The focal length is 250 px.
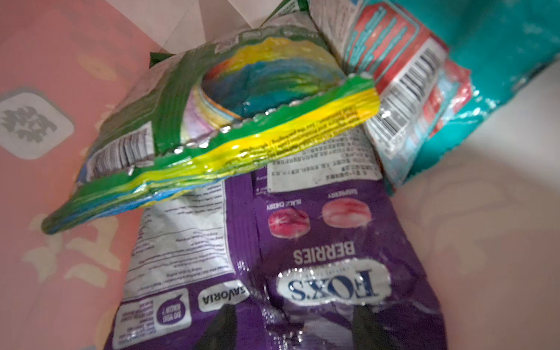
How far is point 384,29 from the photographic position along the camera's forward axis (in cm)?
8.4

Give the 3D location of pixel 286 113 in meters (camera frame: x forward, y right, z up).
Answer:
(0.087, 0.003, 0.020)

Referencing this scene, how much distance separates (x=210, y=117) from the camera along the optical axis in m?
0.095

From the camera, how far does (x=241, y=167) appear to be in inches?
3.83

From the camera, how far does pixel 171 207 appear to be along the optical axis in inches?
5.42

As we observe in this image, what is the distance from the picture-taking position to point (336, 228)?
0.334 feet

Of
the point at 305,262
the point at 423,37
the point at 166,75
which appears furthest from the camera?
the point at 166,75

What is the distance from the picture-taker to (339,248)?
0.322ft

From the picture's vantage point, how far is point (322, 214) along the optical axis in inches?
4.18

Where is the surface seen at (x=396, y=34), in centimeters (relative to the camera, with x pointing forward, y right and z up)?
(8.1, 4.0, 4.4)

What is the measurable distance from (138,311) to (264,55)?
0.407 ft

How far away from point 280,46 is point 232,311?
0.099 meters

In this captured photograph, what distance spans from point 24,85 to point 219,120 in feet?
0.389

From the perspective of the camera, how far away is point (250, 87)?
0.095 metres

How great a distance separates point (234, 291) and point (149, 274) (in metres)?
0.047

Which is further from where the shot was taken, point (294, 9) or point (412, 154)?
point (294, 9)

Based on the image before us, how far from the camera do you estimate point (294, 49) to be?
0.335 ft

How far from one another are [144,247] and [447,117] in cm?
14.9

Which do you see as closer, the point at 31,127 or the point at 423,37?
the point at 423,37

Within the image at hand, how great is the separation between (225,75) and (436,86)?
78 millimetres

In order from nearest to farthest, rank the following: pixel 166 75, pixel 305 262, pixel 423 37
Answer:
pixel 423 37
pixel 305 262
pixel 166 75

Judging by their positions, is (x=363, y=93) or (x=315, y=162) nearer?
(x=363, y=93)

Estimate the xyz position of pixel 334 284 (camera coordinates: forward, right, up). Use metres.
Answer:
(0.095, 0.021, -0.039)
